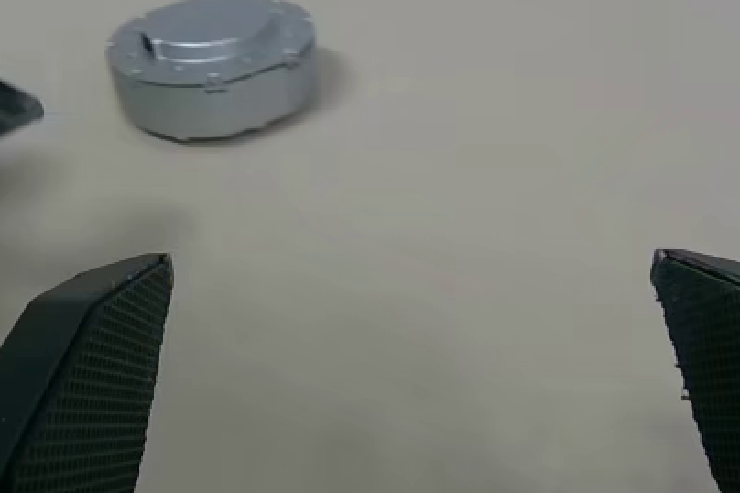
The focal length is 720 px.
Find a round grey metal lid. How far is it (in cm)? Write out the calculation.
Pixel: (242, 50)
Opposite edges: (113, 73), (314, 61)
Span in pixels = √((314 − 113)² + (73 − 61)²) = 201 px
True span ≈ 8.5 cm
Distance = focal length × true span / span in pixels = 720 × 8.5 / 201 = 30.4 cm
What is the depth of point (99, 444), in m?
0.075
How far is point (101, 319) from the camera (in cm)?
7.7
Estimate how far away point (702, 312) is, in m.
0.090
